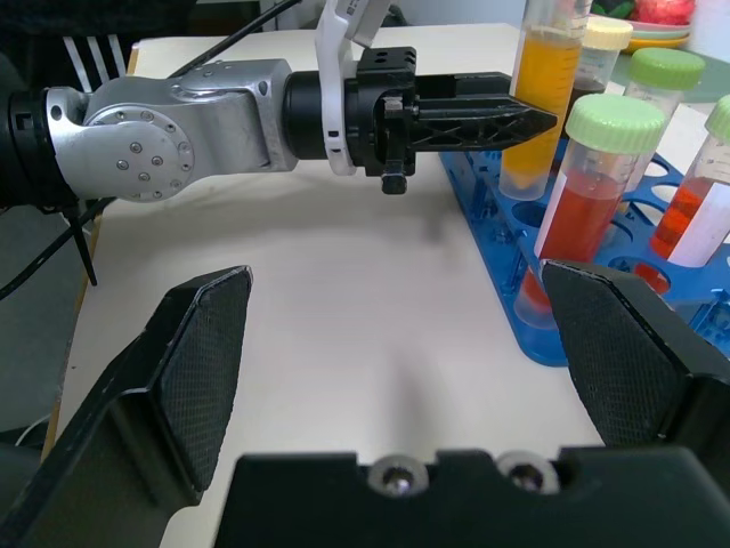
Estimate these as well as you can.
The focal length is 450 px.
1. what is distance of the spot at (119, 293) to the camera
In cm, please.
25.4 centimeters
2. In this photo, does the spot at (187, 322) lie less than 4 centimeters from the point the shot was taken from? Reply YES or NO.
NO
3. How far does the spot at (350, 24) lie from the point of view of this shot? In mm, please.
209 millimeters
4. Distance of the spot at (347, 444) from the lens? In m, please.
0.191 meters
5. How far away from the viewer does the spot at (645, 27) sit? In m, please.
0.629 meters
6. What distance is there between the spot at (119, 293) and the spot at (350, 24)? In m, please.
0.189 meters
